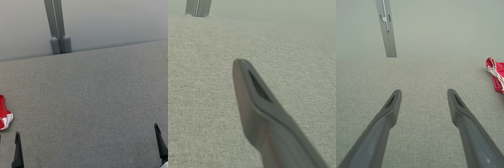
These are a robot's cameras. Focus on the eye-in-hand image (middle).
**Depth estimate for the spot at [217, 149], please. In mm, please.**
239 millimetres

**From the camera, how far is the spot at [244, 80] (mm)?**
96 millimetres

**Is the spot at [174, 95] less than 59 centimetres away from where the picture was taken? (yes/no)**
Yes

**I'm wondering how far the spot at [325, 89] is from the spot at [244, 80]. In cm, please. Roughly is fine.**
27 centimetres

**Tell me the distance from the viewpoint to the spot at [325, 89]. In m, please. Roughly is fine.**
0.35 metres

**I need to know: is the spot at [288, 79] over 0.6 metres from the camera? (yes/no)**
No

